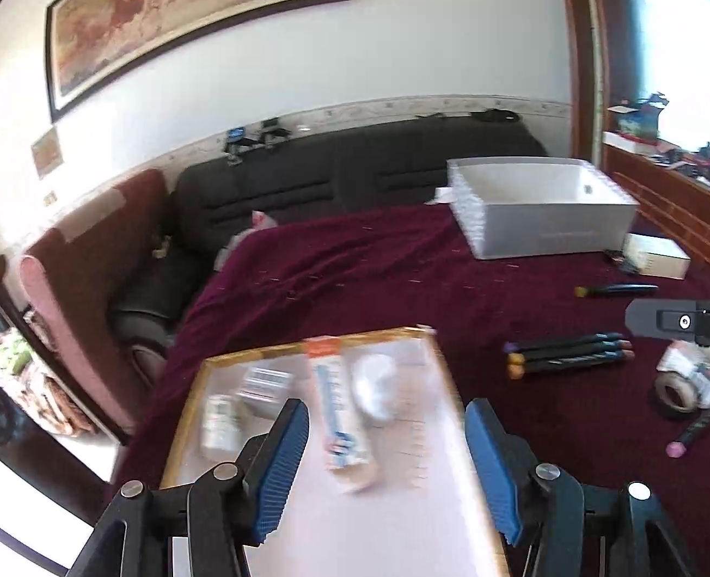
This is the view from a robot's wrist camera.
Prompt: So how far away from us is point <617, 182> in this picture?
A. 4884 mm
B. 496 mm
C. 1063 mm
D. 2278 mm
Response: C

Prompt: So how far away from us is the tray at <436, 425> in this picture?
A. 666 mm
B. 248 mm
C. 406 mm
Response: B

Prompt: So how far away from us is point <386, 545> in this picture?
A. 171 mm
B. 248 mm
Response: A

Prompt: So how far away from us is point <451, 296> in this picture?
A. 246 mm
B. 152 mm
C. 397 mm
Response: C

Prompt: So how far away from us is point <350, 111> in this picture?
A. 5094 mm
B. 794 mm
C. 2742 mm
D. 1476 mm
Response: D

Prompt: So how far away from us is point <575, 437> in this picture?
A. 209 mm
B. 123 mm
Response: A

